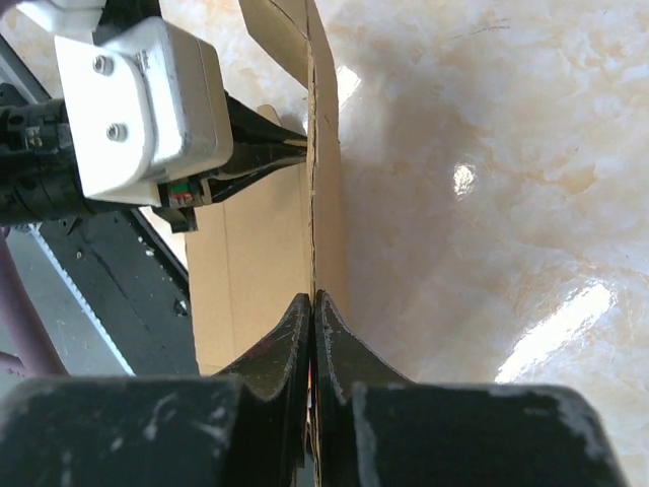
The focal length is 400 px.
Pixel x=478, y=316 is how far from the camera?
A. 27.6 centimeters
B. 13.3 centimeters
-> A
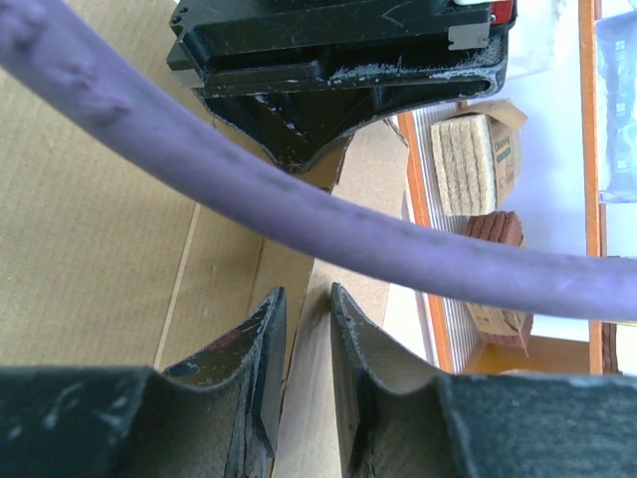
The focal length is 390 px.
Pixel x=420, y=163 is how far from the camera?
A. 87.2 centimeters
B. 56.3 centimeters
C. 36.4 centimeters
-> C
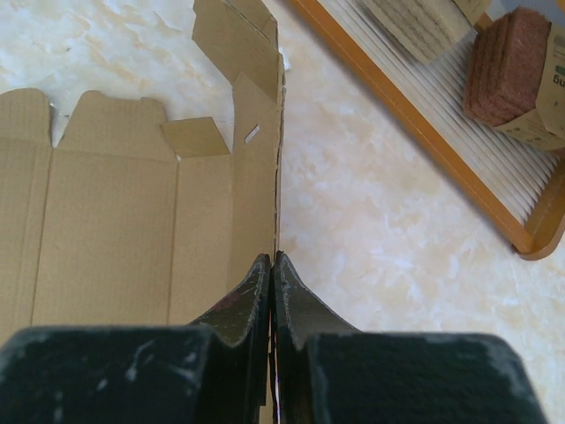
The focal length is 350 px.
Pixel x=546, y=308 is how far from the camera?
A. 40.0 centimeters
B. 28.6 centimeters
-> A
